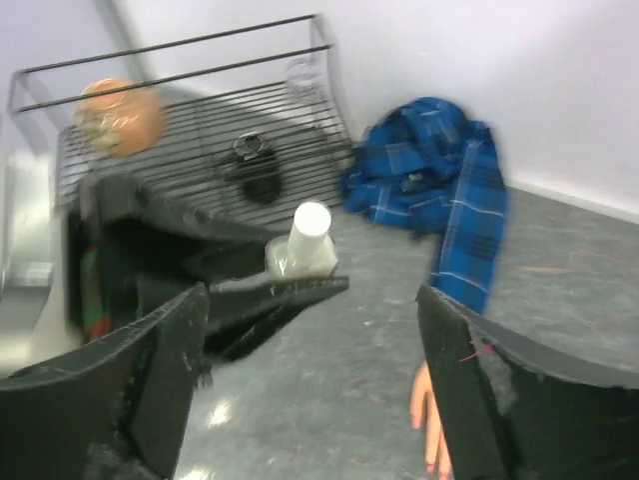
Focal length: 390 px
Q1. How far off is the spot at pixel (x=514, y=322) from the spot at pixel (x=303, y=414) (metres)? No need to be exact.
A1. 0.35

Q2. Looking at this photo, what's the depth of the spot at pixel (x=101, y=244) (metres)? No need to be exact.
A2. 0.15

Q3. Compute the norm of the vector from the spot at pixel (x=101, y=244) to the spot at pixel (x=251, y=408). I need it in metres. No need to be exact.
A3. 0.47

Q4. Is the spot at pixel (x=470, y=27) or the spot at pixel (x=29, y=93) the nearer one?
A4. spot at pixel (x=470, y=27)

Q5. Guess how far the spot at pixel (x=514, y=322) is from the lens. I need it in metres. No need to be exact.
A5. 0.61

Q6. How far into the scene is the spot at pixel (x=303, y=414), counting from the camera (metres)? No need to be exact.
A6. 0.54

